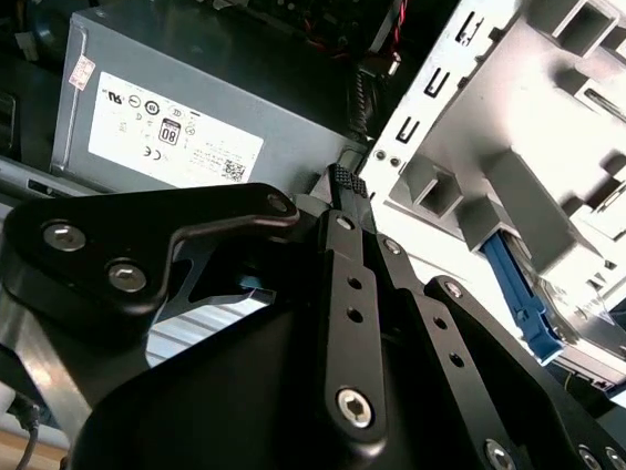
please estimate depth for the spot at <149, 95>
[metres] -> 0.197 metres
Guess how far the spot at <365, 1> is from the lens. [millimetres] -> 291 millimetres
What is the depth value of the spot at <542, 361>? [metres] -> 0.267 metres
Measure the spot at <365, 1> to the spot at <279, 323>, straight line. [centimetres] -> 27.4 centimetres
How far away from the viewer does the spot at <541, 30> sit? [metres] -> 0.291 metres
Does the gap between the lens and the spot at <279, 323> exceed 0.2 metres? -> no
